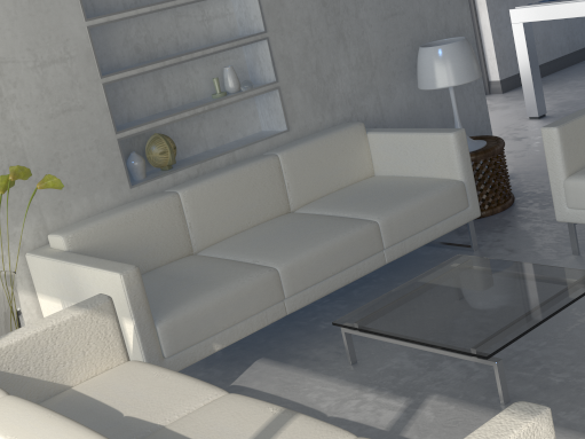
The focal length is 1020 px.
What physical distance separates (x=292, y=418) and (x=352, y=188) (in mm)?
2360

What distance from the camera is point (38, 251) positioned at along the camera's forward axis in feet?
13.9

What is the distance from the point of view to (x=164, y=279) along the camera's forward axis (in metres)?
4.21

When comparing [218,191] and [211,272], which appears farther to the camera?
[218,191]

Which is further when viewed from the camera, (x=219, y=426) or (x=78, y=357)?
(x=78, y=357)

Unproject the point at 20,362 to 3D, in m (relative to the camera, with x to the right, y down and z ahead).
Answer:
(-0.84, 0.44, 3.24)

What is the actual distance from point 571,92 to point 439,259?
3.70m

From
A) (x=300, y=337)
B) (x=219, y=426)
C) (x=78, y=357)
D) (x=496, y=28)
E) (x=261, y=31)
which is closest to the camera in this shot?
(x=219, y=426)

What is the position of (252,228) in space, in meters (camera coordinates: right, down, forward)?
(-0.18, 0.04, 4.68)

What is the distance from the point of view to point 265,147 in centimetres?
503

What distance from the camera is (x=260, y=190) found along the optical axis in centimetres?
473

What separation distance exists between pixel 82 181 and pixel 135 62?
2.27 feet

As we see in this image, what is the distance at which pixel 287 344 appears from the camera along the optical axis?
4258 mm

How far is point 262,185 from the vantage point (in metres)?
4.74

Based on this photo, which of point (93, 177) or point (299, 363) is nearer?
point (299, 363)

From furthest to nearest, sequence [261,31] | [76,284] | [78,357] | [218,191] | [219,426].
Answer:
[261,31], [218,191], [76,284], [78,357], [219,426]

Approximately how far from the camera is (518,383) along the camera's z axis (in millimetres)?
3434

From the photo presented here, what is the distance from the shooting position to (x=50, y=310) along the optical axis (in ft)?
14.0

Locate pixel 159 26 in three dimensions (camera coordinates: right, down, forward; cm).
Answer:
(-63, -92, 487)

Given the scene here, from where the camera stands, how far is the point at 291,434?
264cm

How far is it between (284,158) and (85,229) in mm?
1058

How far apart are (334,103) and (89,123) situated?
4.58 feet

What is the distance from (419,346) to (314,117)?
6.42ft
